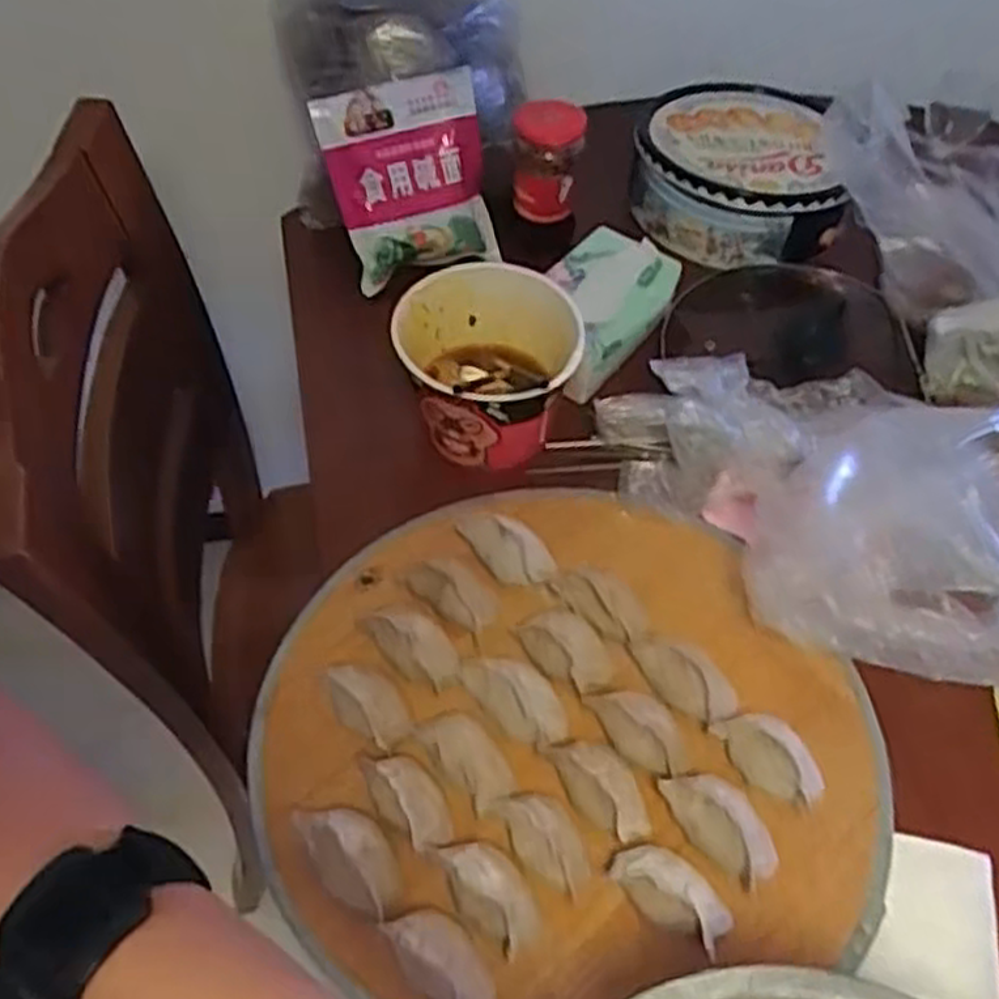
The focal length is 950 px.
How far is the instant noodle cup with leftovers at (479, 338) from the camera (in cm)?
75.8
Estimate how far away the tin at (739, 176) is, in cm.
95.5
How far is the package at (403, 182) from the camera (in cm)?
86.5
